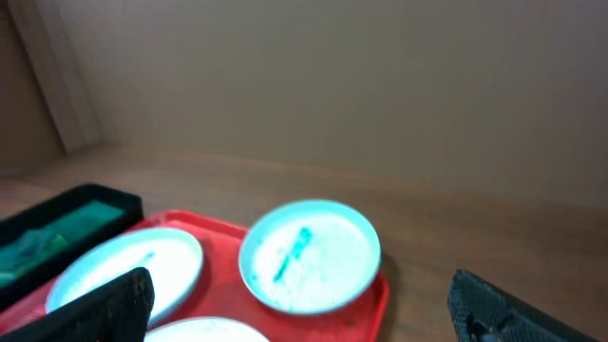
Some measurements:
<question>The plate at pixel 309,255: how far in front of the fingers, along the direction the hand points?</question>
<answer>0.257m</answer>
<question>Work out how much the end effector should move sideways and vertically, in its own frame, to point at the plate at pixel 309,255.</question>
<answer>0.009m right / 0.204m down</answer>
